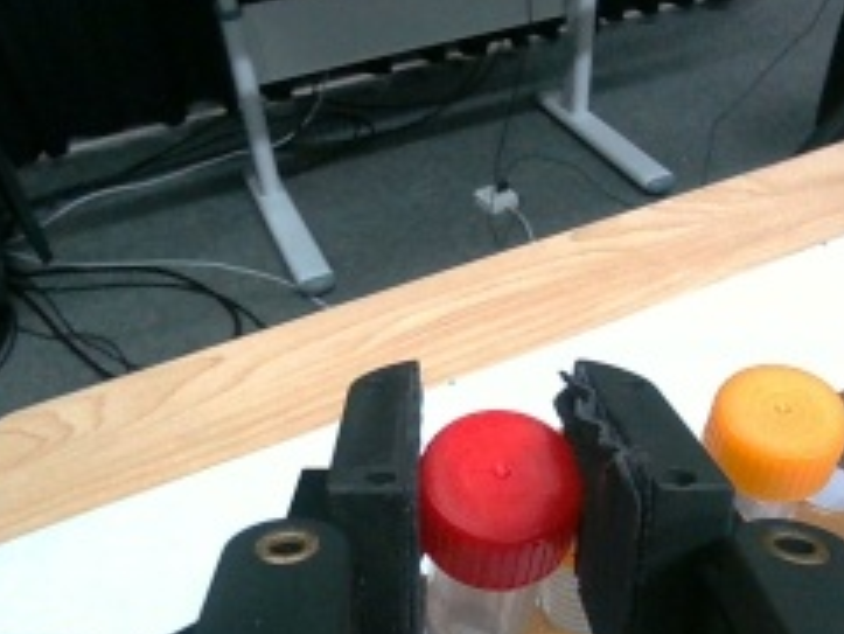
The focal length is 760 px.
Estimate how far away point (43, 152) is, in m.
1.82
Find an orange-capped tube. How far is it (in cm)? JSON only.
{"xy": [775, 432], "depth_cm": 11.7}
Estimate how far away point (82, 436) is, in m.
0.33
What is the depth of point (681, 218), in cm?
41.9
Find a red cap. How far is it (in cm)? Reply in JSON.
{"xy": [499, 474], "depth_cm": 9.4}
